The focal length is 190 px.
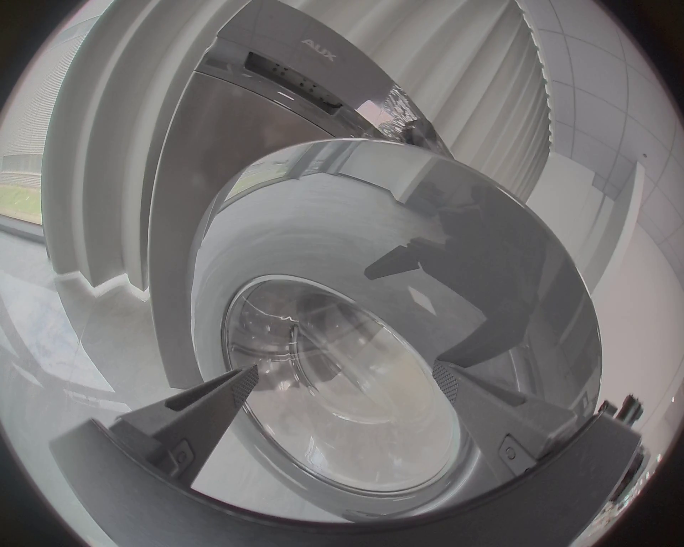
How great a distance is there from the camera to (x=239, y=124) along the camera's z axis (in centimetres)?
15.0

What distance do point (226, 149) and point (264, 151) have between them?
0.04m

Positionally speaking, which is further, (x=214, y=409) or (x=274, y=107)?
(x=274, y=107)

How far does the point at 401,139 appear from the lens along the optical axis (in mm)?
221

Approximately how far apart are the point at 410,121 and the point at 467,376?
1.001ft

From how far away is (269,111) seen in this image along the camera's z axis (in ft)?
0.50

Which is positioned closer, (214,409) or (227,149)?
(214,409)

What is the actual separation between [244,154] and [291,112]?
7.1cm

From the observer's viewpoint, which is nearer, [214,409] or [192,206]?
[214,409]

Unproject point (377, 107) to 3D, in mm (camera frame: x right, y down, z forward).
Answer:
(47, -212, 185)

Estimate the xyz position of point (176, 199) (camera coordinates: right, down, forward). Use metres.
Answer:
(-0.196, -0.088, 0.165)

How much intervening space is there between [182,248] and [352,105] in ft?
0.93

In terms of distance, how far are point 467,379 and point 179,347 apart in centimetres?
46.1

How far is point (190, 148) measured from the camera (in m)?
0.14

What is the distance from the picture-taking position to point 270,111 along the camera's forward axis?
15.4 centimetres

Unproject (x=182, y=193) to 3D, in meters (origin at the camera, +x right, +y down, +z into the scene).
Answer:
(-0.186, -0.094, 0.165)

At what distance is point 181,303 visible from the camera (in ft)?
0.80

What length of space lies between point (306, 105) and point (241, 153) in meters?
0.09

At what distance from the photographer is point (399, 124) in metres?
0.21

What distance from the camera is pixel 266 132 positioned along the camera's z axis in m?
0.17

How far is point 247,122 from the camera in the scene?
15.2 cm
